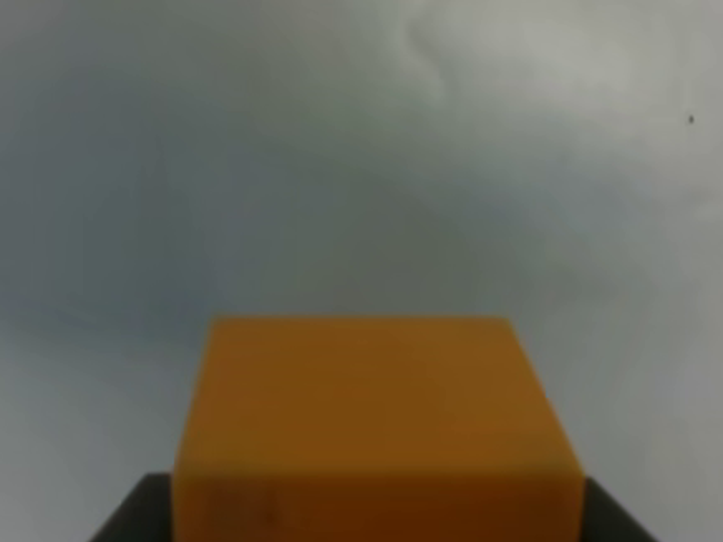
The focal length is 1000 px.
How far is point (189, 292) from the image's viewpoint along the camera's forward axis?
0.191 meters

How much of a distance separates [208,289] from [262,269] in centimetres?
1.1

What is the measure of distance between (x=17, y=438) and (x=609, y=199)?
0.124 meters

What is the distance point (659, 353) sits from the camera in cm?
19.6

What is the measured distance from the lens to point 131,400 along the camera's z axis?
0.650ft

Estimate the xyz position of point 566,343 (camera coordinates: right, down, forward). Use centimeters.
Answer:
(4.0, 1.4, 19.5)

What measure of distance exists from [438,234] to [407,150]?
17mm

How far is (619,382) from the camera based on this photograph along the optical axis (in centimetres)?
19.8

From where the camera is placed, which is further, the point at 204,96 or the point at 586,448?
the point at 586,448

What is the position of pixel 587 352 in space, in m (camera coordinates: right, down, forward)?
(0.044, 0.016, 0.196)

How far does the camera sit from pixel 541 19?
0.175m

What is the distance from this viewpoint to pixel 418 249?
0.188 m

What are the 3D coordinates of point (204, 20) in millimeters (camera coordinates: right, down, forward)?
(-27, -43, 174)

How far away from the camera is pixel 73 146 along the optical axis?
18.1cm

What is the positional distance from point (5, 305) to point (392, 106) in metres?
0.082

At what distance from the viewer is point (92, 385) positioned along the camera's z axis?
7.74 inches

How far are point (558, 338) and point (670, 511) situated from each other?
0.046 m

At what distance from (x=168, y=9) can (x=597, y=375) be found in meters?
0.106

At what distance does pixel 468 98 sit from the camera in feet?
0.588

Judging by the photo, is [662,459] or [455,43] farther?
[662,459]

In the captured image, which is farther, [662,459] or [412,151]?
[662,459]
